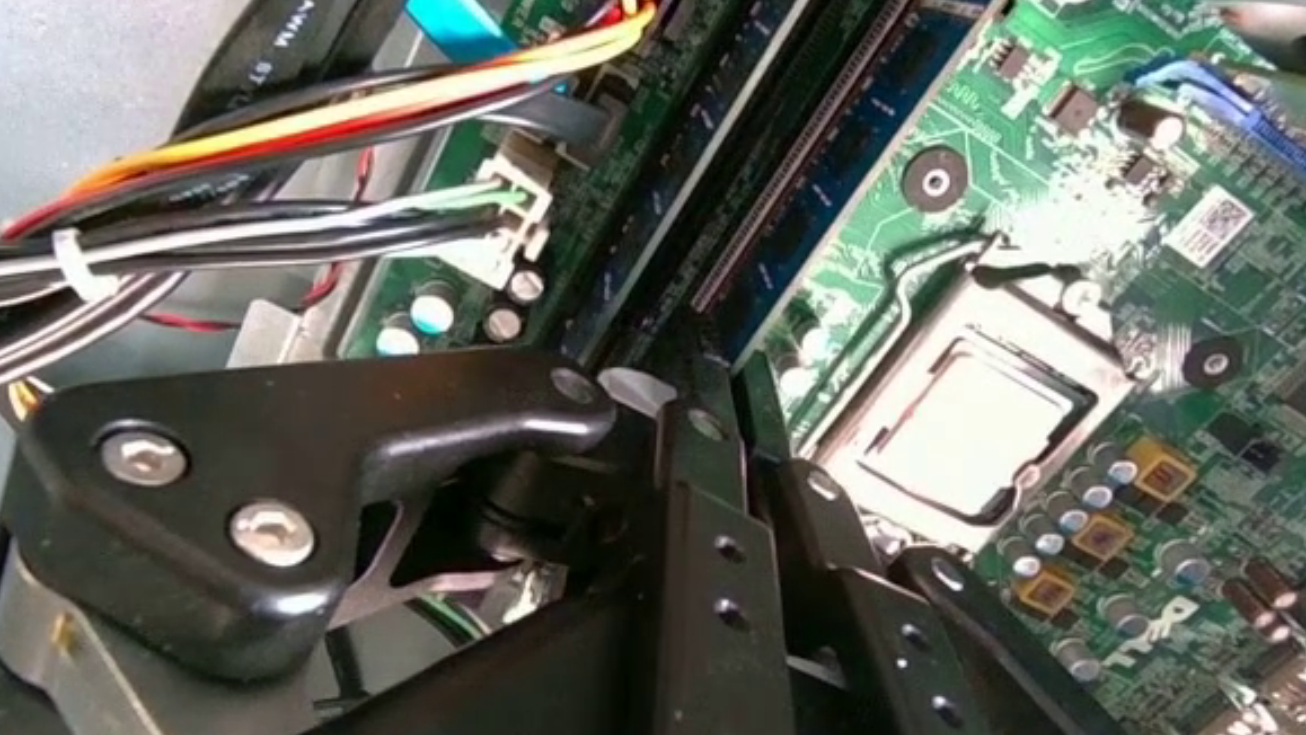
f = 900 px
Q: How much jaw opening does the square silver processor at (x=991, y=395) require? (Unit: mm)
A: 55 mm.
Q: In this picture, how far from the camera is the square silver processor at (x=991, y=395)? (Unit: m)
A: 0.180 m.
